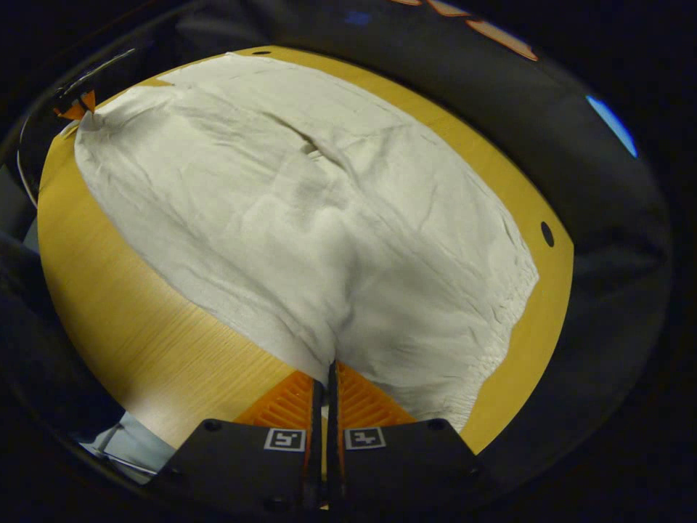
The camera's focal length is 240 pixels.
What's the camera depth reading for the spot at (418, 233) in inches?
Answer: 7.3
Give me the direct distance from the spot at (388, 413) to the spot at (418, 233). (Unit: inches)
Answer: 5.9
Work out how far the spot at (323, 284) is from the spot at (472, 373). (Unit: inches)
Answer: 6.4
